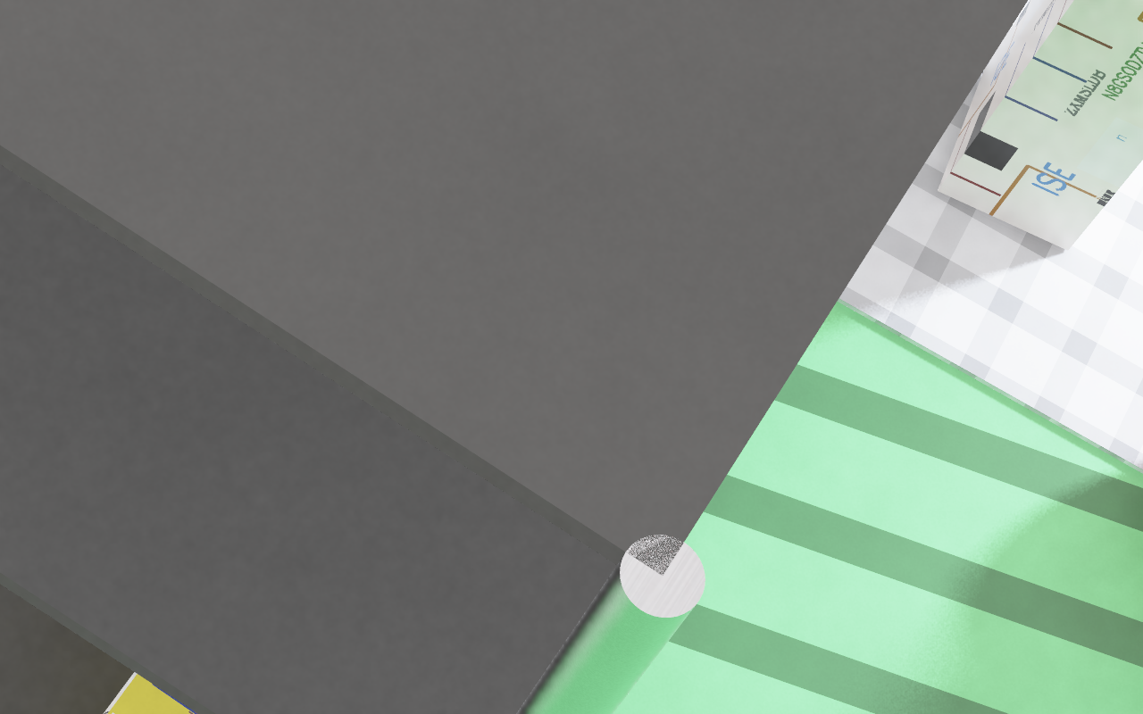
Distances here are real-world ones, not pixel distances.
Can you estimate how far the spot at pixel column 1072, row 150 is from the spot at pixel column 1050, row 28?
5.3 cm
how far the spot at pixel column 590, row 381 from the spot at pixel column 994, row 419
56.1 cm
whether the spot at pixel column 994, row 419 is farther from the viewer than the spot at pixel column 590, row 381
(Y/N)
Y
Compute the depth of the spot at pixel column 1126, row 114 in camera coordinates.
98.5 cm
